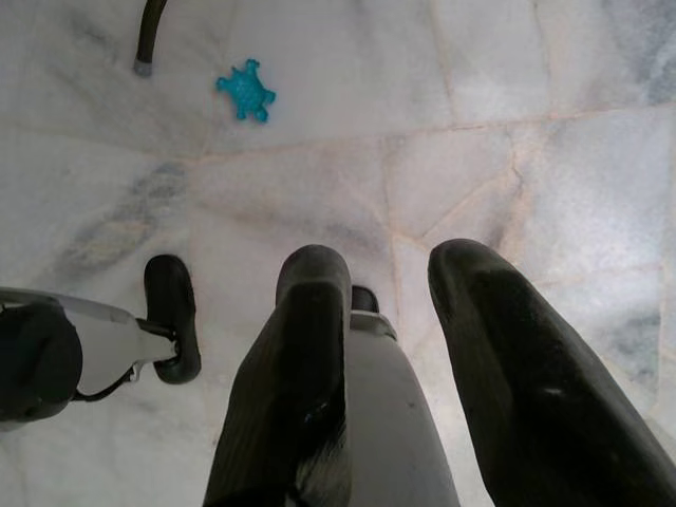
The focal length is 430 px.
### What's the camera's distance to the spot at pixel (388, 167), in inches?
Roughly 24.1 in

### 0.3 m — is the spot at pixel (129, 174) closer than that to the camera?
No

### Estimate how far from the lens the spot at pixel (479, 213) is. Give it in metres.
Roughly 0.609 m

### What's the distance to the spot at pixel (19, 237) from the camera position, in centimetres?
Roughly 65.1 cm

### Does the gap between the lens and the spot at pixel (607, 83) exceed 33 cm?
Yes

